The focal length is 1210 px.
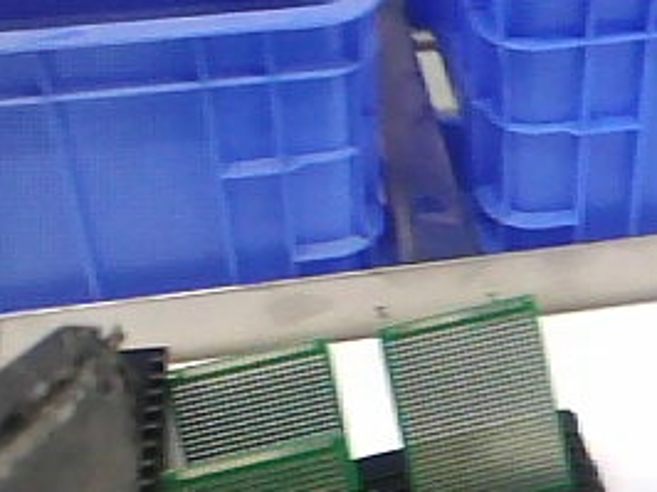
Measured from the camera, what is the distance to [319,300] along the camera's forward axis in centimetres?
60.1

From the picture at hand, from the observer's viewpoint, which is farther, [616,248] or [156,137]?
[616,248]

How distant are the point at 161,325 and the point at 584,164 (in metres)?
0.22

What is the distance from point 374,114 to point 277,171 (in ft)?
0.18

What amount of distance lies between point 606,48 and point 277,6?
1.150ft

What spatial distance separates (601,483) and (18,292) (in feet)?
0.94

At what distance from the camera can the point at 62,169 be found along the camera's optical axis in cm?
55.4

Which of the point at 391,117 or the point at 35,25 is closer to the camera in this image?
the point at 391,117

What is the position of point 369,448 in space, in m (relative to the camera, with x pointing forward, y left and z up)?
(0.542, -0.018, -0.088)

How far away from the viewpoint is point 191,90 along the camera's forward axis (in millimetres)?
531

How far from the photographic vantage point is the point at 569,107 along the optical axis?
55.5cm

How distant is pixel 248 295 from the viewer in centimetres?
59.7

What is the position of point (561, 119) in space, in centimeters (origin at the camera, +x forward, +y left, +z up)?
(56.0, -10.9, 5.9)

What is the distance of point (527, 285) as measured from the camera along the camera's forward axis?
23.82 inches

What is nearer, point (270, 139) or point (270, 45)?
point (270, 45)

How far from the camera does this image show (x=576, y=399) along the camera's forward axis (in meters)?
0.55

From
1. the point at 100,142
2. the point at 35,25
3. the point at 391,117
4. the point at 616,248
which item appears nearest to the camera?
the point at 100,142

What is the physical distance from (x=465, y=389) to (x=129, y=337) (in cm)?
21.3

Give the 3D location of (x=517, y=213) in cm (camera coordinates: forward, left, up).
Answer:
(59.6, -9.3, 1.5)

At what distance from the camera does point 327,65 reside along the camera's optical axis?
52.8cm

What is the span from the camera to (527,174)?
1.905 ft

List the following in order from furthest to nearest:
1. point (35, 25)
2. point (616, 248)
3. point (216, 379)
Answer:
point (35, 25) → point (616, 248) → point (216, 379)

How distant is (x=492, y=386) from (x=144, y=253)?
210 millimetres
